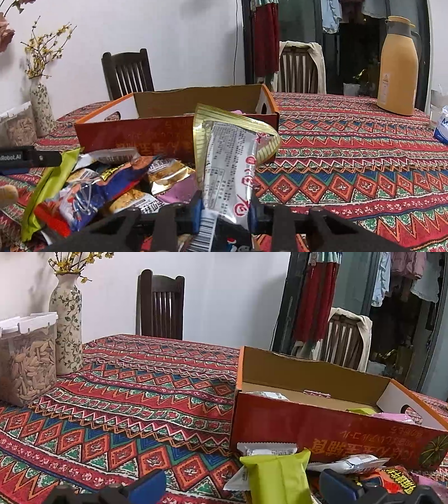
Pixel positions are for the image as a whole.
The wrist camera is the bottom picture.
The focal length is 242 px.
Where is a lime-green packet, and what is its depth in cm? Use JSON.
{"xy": [281, 493], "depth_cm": 16.6}
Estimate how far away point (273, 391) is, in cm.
45.1
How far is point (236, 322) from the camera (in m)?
1.89
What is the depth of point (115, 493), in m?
0.08
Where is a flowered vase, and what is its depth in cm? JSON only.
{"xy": [67, 326], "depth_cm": 33.1}
